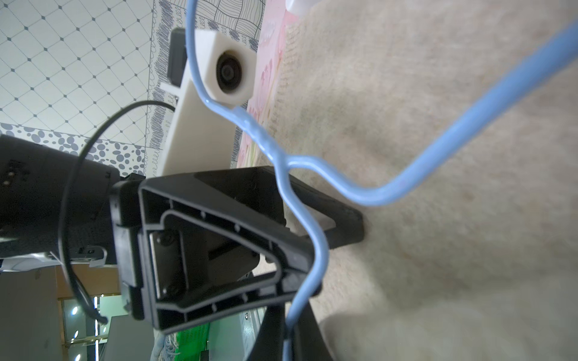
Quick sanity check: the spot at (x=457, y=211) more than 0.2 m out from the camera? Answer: no
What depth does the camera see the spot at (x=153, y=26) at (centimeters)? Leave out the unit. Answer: 50.1
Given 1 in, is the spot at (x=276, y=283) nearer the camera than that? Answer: no
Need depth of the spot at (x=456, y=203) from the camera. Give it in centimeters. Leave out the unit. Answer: 7.7
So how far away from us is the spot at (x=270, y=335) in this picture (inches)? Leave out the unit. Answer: 2.5
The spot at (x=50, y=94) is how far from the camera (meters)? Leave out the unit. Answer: 0.480
